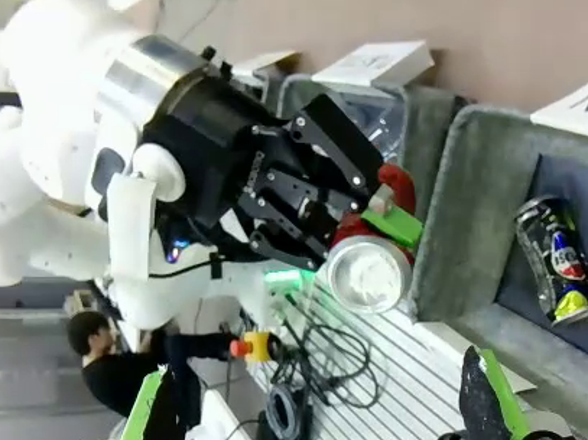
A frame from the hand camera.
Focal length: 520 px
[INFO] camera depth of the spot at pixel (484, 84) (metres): 0.555
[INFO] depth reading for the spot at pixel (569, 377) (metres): 0.418
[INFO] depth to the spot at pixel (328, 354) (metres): 1.031
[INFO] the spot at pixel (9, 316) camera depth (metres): 4.774
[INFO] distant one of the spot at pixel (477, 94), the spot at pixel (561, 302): spot at pixel (477, 94)
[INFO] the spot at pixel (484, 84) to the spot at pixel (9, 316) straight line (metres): 5.362
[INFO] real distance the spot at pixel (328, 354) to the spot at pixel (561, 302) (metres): 0.669
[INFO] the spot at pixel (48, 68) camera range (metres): 0.379
